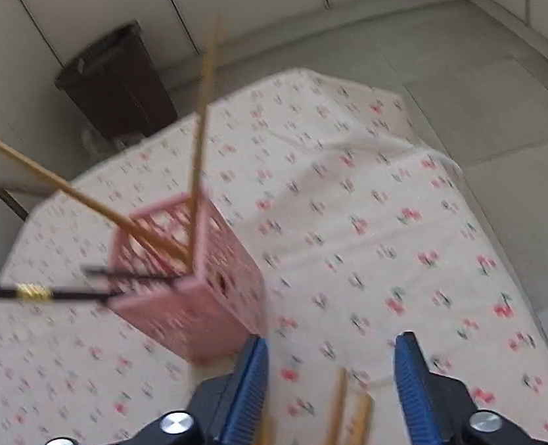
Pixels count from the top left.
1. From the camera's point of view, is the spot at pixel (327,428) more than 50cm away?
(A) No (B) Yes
A
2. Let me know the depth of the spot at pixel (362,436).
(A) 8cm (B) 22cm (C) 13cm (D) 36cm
B
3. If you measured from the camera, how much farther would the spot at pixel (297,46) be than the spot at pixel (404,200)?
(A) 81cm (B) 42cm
A
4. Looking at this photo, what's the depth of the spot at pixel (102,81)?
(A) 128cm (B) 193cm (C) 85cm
C
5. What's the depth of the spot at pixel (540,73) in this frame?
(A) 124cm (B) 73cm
B
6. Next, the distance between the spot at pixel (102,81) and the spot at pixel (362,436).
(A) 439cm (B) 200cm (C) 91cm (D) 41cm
C
